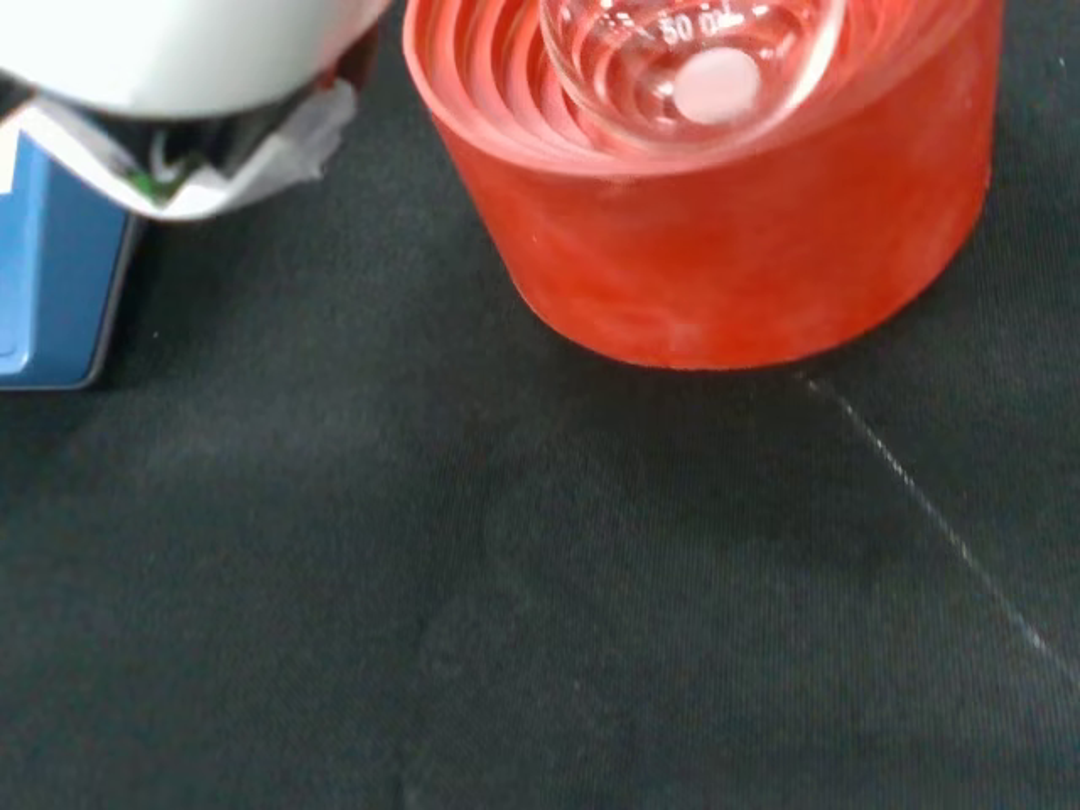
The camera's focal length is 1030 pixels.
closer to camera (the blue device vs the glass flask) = The glass flask
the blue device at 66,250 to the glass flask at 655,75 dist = 11.6 cm
